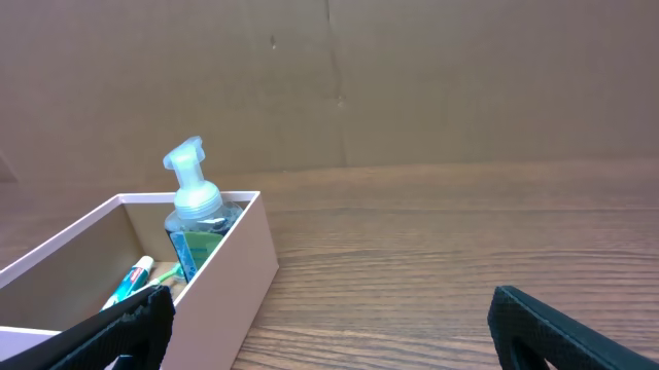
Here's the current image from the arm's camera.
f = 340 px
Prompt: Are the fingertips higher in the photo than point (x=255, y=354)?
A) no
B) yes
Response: B) yes

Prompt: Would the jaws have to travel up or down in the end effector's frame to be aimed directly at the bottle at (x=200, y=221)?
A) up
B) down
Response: B) down

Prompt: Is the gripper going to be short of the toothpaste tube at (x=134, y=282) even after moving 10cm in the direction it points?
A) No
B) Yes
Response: B) Yes

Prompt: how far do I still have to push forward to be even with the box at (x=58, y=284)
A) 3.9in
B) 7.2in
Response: B) 7.2in

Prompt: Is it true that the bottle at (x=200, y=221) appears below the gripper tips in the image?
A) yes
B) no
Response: B) no

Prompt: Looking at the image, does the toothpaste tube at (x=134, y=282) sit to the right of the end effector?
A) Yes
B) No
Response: B) No

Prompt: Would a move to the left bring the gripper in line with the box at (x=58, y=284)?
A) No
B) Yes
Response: B) Yes

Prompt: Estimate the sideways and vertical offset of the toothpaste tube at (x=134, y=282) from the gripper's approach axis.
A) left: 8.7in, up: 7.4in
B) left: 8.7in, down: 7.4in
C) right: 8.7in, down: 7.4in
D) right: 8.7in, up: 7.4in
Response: B) left: 8.7in, down: 7.4in

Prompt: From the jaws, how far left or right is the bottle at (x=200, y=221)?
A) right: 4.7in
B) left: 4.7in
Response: B) left: 4.7in

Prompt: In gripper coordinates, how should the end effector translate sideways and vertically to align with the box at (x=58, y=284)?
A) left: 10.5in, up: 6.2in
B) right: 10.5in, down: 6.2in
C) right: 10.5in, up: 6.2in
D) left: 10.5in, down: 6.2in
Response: D) left: 10.5in, down: 6.2in

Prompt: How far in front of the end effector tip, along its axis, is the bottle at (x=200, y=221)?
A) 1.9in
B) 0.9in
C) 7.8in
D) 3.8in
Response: C) 7.8in

